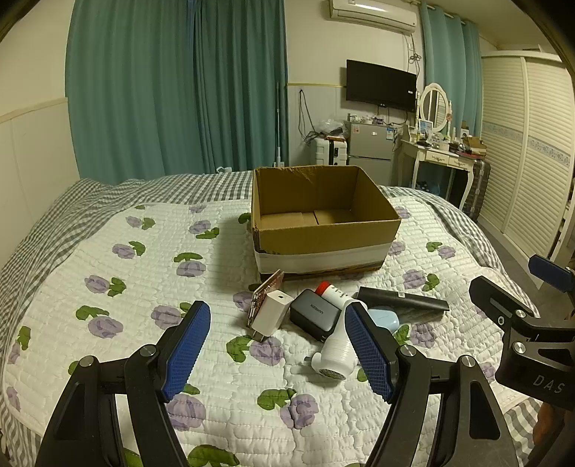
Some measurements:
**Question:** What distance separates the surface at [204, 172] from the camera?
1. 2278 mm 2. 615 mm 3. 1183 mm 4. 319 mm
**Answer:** 1.

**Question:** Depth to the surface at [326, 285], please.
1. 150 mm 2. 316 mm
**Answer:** 2.

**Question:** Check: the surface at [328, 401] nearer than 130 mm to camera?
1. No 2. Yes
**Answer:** 1.

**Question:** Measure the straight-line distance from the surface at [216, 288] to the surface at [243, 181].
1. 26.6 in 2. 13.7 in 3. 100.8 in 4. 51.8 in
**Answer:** 2.

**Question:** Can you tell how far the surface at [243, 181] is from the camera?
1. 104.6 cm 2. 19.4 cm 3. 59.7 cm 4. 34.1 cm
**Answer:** 3.

